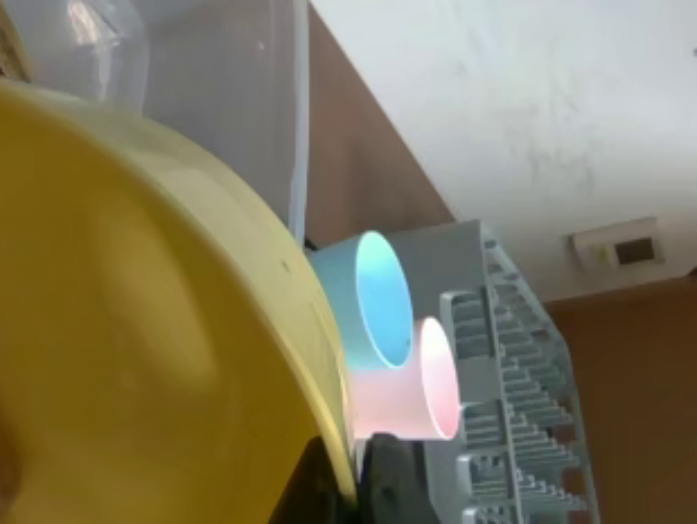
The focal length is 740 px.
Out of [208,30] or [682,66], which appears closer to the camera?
[208,30]

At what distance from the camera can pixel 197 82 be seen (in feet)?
1.148

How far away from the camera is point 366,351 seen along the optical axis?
1.260 feet

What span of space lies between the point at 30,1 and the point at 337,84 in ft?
1.289

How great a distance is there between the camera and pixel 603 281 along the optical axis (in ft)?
3.957

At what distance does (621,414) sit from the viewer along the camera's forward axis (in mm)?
1165

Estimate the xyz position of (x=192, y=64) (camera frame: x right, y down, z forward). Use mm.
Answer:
(-77, -97, 357)

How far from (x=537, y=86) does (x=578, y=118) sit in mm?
80

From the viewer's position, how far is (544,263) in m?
1.143

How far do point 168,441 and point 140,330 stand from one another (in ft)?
0.065

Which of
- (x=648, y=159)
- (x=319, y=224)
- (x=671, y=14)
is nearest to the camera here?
(x=319, y=224)

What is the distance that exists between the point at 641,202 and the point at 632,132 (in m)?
0.171

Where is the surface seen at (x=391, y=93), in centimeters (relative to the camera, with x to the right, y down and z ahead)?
(4.6, -18.2, 78.3)

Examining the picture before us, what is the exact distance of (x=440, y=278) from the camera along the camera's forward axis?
2.140 ft

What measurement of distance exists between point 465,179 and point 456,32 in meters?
0.262

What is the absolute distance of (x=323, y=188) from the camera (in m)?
0.607

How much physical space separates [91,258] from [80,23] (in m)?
0.273

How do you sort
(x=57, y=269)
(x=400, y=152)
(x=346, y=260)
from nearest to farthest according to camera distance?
(x=57, y=269) < (x=346, y=260) < (x=400, y=152)

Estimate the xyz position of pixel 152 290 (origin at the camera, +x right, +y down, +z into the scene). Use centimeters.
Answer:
(-3.1, 0.4, 11.7)

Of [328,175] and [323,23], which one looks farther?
[323,23]

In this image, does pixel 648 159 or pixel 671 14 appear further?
pixel 648 159

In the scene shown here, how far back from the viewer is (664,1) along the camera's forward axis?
0.668 m

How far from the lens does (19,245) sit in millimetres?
118
